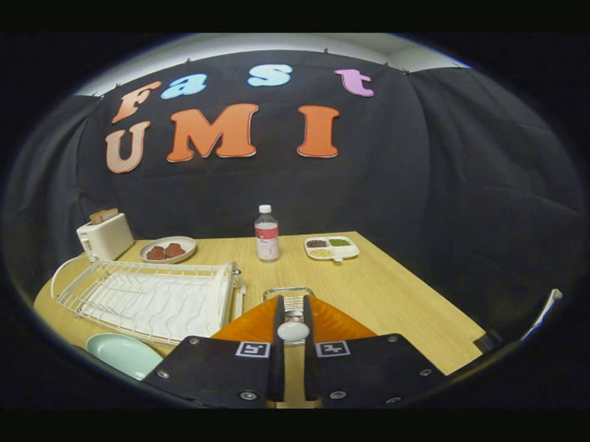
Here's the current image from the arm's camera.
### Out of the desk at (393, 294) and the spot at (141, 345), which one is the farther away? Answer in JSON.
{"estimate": "desk at (393, 294)"}

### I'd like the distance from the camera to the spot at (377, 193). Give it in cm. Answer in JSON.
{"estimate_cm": 78}

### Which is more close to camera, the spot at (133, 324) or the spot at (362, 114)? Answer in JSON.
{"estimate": "spot at (133, 324)"}

